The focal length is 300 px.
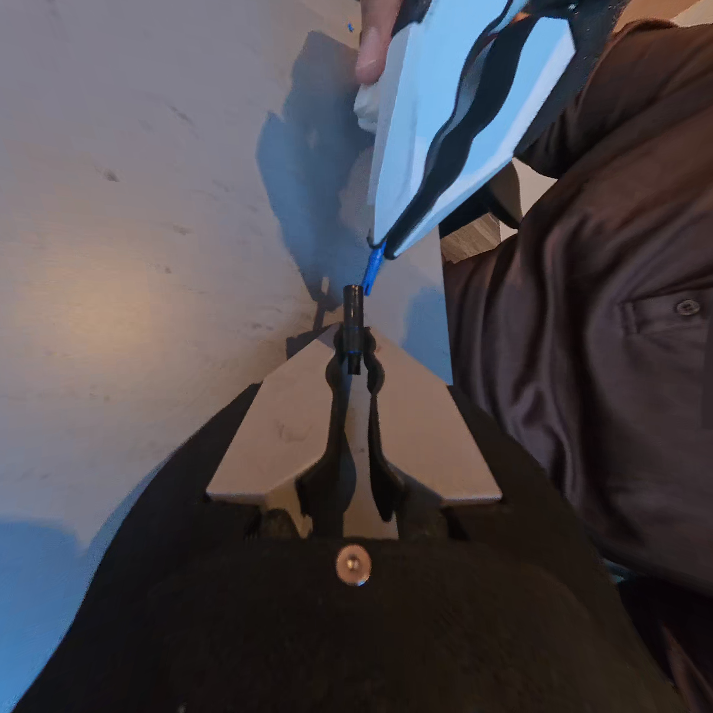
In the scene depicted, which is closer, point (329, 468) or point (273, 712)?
point (273, 712)

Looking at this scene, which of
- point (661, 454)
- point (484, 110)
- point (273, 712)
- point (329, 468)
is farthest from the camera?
point (661, 454)

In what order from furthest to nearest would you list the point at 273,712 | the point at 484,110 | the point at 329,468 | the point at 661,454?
the point at 661,454 > the point at 484,110 > the point at 329,468 > the point at 273,712

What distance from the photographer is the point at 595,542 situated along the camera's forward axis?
0.865 feet

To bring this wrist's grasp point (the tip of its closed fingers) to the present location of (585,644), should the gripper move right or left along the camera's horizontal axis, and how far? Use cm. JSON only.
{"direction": "right", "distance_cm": 3.2}

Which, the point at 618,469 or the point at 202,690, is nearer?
the point at 202,690

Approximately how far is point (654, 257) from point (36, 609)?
37.8cm

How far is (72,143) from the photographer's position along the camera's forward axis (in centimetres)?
9.2

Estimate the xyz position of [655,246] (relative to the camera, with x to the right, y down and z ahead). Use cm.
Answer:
(23.3, -8.6, 23.3)

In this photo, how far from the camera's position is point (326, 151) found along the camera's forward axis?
173mm

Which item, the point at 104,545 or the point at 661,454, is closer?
the point at 104,545

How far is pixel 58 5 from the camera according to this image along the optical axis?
9.5 cm

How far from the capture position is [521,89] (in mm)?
111

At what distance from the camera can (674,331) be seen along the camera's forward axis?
224mm

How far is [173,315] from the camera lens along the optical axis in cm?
10.5

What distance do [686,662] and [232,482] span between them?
33.9 centimetres

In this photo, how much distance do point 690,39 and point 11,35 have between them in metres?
0.45

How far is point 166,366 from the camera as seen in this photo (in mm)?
101

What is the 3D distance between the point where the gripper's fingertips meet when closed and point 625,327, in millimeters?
234

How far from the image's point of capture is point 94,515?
8.3 centimetres

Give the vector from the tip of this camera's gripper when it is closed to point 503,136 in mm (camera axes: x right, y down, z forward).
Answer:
(58, -71, -35)

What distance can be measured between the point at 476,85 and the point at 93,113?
14.7 cm

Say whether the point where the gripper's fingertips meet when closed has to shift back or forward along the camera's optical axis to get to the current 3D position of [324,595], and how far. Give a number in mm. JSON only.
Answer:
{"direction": "back", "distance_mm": 106}

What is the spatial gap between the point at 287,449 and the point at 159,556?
30 mm

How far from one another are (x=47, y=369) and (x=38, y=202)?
0.05 metres

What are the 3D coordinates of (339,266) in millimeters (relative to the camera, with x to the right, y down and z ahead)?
(-9, -50, 166)

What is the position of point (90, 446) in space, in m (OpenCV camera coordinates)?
(-0.075, 0.026, 0.084)
